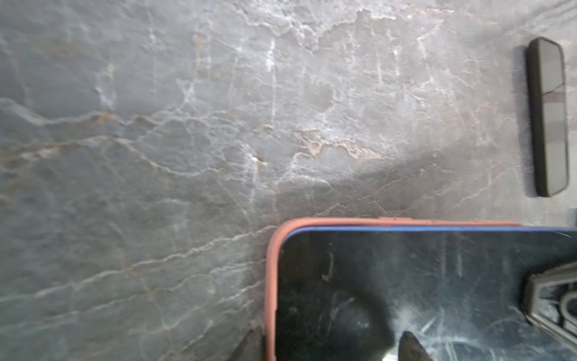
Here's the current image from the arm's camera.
<question>Work out how far point (383, 143) is from the camera's viewpoint. No need to be exact. Answer in a sentence.</question>
<answer>It's roughly 0.14 metres from the lens.</answer>
<question>depth of point (496, 15)
No need to be exact. Answer in a sentence.</question>
<answer>It's 0.21 metres away.</answer>
<question>Find the depth of point (195, 101). No need to be exact. Answer in a sentence.</question>
<answer>It's about 0.10 metres away.</answer>
<question>Point (467, 255) closer than 0.2 metres to the lens?</question>
<answer>yes</answer>
<question>Can you tell if point (191, 260) is more than 0.22 metres away from the camera?</question>
<answer>no</answer>
<question>Tell me the distance from the viewpoint to point (70, 13). No need to be exact. Tell me briefly.</question>
<answer>0.08 metres or so.</answer>
